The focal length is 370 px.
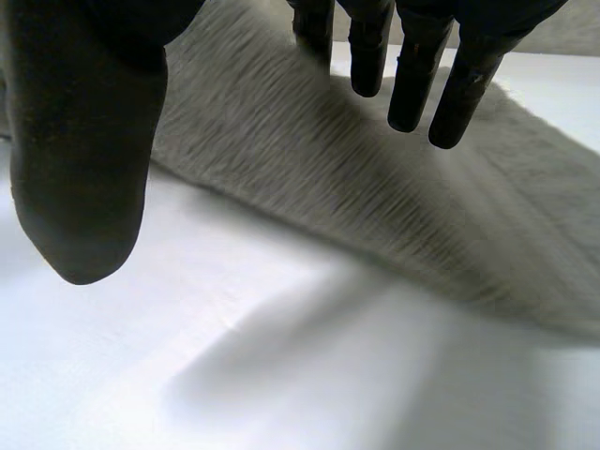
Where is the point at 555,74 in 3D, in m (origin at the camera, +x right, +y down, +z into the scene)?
(0.322, -0.184, 0.455)

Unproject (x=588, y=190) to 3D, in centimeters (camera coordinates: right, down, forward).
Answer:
(17.1, -1.8, 21.4)

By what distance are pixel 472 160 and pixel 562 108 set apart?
21.3cm

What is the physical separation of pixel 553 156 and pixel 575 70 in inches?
12.33

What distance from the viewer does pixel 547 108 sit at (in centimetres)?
37.8

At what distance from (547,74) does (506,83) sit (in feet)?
0.22

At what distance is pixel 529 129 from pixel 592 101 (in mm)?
175

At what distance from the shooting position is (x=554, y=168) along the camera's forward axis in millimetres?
236

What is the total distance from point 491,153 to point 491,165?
1.7 cm

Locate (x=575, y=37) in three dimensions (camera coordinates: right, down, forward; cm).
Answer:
(38.8, -25.7, 51.0)

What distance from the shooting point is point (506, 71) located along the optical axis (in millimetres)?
476

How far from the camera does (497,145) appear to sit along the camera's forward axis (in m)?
0.26

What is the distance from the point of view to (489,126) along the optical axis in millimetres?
287

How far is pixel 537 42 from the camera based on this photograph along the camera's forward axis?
1.766ft

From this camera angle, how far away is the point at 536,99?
395mm

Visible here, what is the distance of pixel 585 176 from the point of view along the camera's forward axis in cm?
22.5

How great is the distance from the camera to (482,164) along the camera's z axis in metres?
0.25
